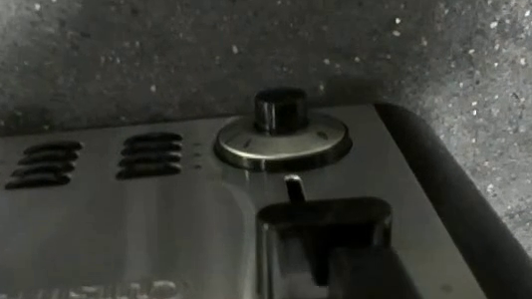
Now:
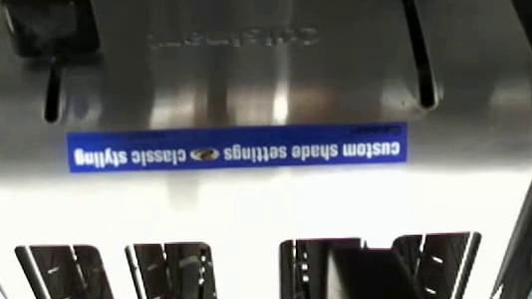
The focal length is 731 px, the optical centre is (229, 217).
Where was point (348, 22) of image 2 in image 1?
[222, 271]
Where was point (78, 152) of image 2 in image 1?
out of view
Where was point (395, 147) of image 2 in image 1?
out of view
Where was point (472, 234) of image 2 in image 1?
out of view
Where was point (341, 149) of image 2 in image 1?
out of view
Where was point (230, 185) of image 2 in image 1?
out of view
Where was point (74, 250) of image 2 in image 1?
out of view
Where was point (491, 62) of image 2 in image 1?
out of view
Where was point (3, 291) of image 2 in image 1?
out of view
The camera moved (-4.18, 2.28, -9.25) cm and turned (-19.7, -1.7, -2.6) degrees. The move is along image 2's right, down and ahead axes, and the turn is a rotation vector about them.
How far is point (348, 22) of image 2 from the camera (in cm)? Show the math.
Match in image 1: (222, 271)
Lens distortion: small
Corrected for the turn = (222, 271) rotated by (19.7, 1.7, 2.6) degrees = (247, 15)
Parallax in x = 247 - 348 = -101 px
Pixels from centre = 247 - 229 = 18 px
Depth = (focal length · move right - pixels from centre · move ahead) / parallax = (731 · (-4.18) - 18 · (-9.25)) / (-101) = (-3055.58 - (-166.5)) / (-101) = -2889.08 / (-101) = 28.6 cm
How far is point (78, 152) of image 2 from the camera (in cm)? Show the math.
Match in image 1: out of view, so can't triangulate
Depth ≈ 27.0 cm
